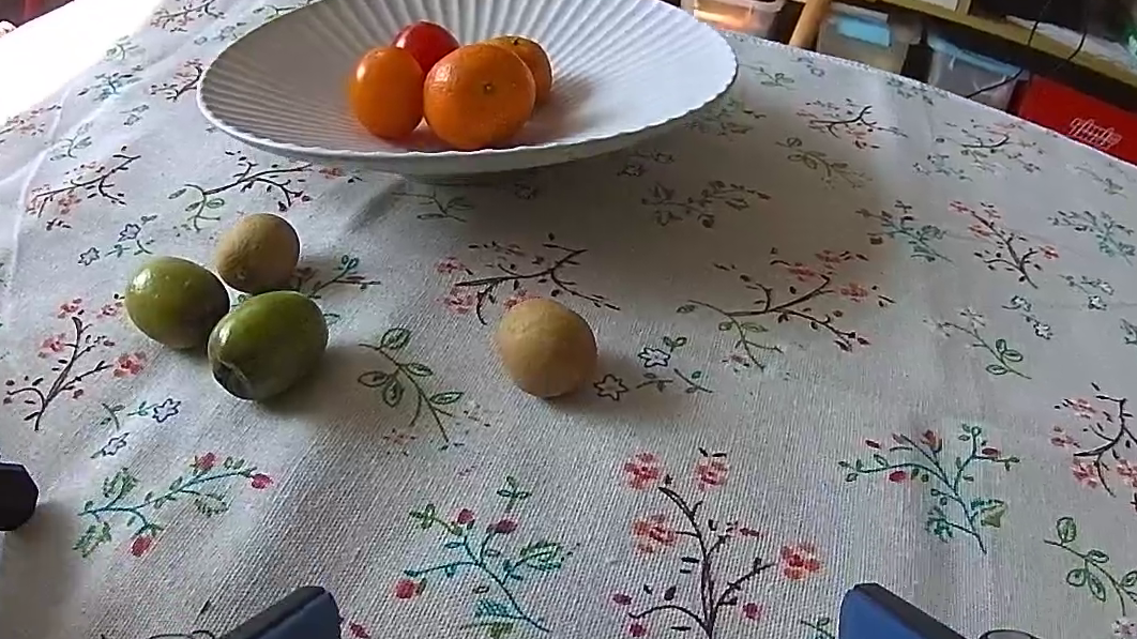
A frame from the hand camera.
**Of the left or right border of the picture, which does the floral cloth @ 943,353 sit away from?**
left

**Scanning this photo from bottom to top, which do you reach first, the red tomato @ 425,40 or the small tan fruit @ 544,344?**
the small tan fruit

